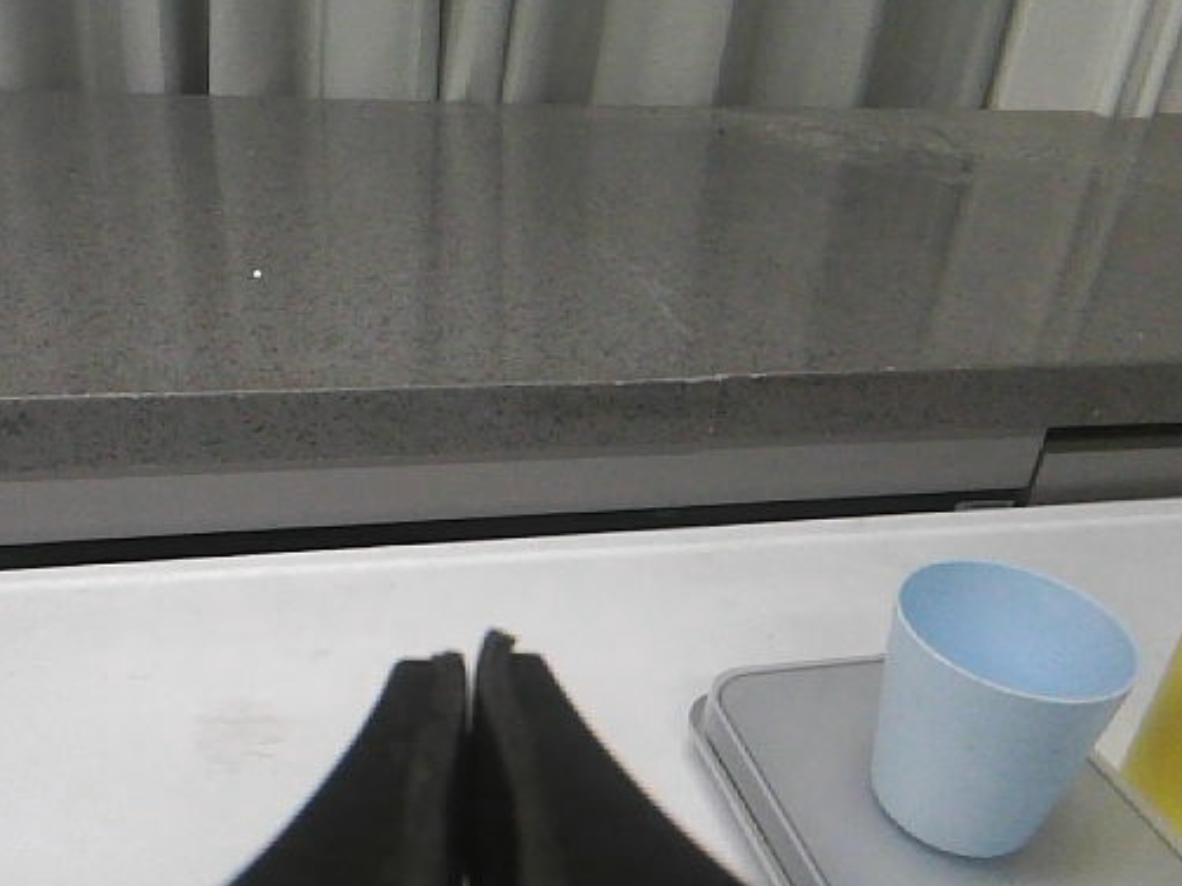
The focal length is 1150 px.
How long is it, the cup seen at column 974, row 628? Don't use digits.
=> one hundred millimetres
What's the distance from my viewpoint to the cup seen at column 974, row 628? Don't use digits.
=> four hundred seven millimetres
